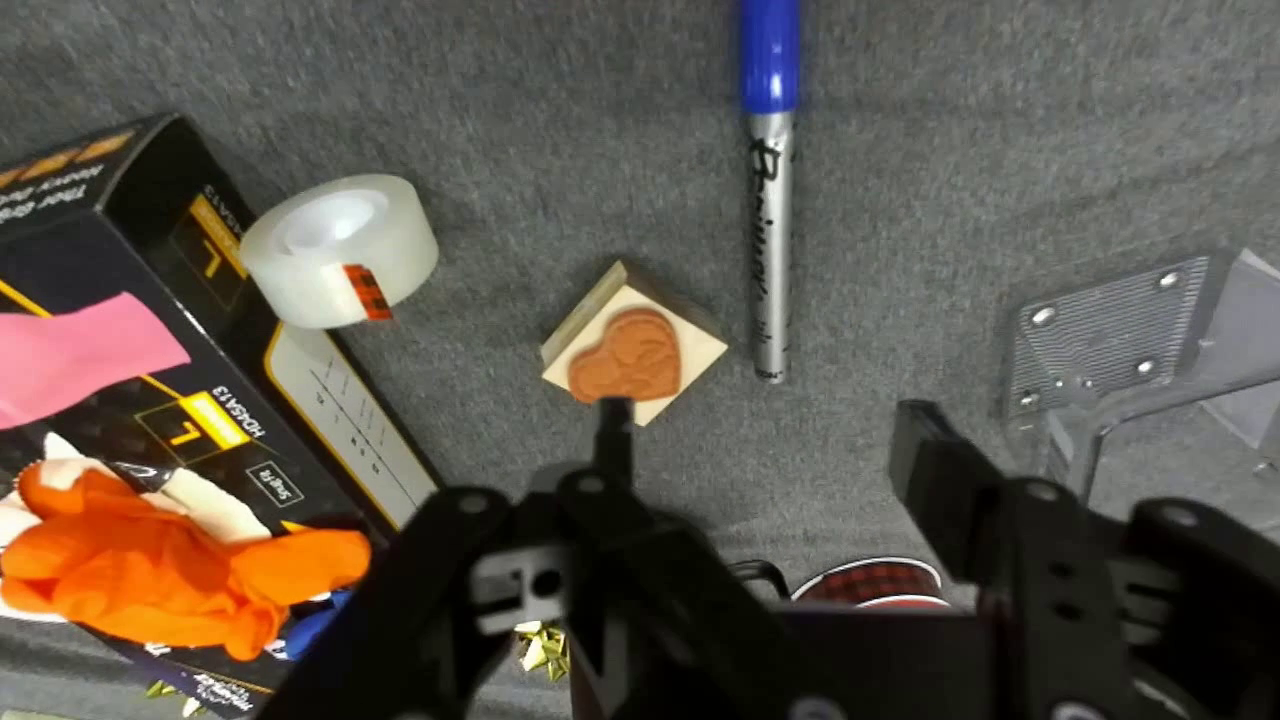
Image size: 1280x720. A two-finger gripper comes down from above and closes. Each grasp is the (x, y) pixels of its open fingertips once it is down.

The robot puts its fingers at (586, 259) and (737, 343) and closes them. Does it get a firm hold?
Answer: Yes

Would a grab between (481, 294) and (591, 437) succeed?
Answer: No

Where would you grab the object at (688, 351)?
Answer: [[545, 290], [719, 368]]

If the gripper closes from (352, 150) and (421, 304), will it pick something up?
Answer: Yes

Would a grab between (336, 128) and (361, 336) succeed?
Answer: Yes

